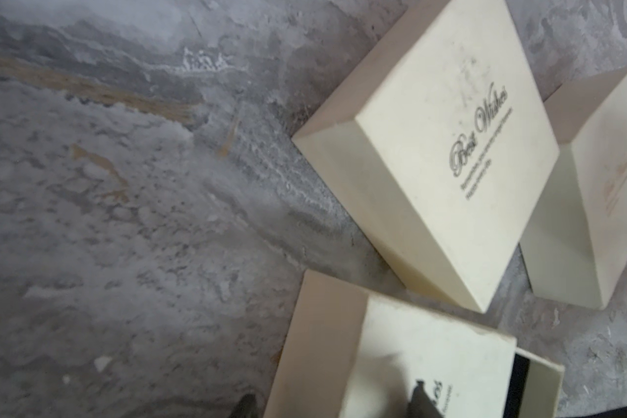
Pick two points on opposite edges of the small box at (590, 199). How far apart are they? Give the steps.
Real size ≈ 12.2 cm
Edge pixels: (572, 304), (614, 71)
Apparent size = √((614 − 572)² + (304 − 71)²) = 237 px
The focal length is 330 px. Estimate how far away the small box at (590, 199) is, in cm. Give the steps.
Distance = focal length × real size / apparent size = 330 × 12.2 / 237 = 17.0 cm
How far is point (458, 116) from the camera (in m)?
0.10
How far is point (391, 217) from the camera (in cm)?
10.5
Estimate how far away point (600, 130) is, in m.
0.16
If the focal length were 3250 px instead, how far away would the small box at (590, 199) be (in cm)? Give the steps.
Distance = focal length × real size / apparent size = 3250 × 12.2 / 237 = 167.3 cm
